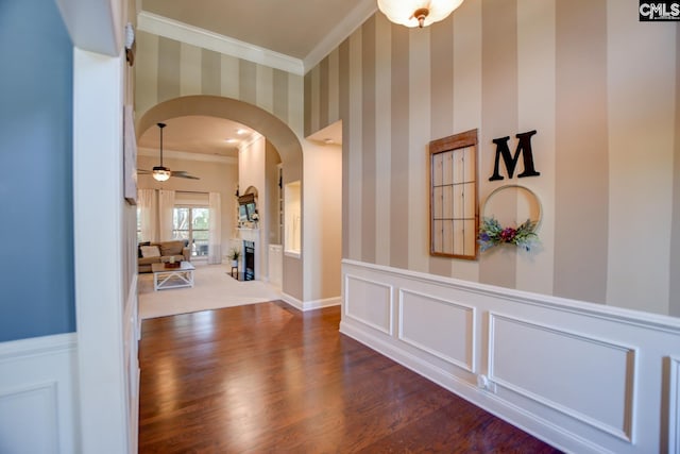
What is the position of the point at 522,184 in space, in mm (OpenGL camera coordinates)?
(1195, 279, -1979)

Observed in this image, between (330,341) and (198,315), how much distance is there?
7.09 feet

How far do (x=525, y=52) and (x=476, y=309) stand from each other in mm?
1794

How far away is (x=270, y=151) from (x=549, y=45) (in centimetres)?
572

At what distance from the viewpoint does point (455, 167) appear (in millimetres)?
2410

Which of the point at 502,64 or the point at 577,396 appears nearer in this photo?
the point at 577,396

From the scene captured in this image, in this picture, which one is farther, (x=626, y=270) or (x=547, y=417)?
(x=547, y=417)

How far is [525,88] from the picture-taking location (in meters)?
1.97

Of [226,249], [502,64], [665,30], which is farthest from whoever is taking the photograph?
[226,249]

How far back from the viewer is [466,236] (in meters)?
2.33

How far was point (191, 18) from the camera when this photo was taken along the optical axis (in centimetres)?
345

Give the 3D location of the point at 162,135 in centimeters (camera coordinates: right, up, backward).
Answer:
(-426, 219, -723)

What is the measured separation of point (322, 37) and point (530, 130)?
2956 mm

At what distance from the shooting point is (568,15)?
1.77m

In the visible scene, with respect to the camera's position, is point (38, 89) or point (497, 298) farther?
point (497, 298)

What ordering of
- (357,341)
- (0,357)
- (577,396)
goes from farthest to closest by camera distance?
(357,341)
(577,396)
(0,357)

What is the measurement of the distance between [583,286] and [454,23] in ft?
6.95

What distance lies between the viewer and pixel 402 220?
9.53 feet

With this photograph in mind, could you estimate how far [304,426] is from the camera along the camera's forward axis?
2.03 meters

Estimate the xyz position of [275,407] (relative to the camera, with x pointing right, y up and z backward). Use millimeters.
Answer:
(-475, -1334, -2229)

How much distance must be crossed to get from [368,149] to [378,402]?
2.42 m

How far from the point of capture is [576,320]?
5.75ft

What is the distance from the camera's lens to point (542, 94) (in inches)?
74.4
